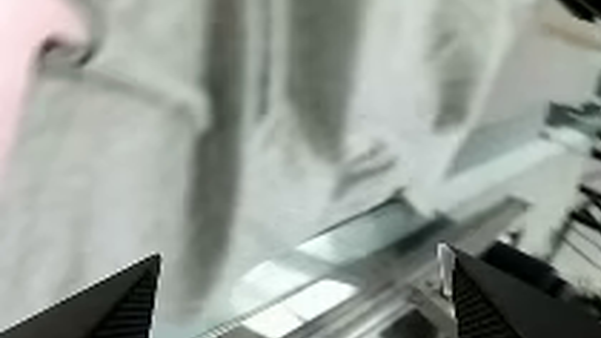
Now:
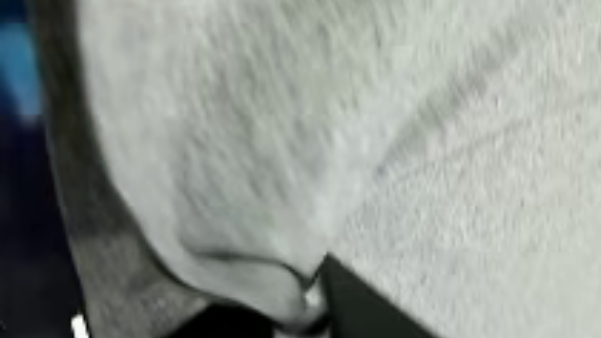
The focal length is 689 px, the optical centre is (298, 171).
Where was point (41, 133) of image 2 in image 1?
out of view
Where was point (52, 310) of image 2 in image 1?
out of view
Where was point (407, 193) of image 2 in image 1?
out of view
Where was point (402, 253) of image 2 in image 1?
out of view
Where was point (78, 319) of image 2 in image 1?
out of view
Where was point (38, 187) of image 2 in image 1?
out of view
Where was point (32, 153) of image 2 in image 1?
out of view
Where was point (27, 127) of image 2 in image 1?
out of view
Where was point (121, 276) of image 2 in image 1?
out of view
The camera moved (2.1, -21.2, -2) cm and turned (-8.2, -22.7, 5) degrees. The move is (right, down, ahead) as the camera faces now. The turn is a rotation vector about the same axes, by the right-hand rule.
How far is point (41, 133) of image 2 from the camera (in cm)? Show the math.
In image 1: out of view, so can't triangulate
Depth ~ 14.0 cm
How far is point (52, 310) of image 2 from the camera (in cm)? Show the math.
In image 1: out of view, so can't triangulate
Depth ~ 16.1 cm
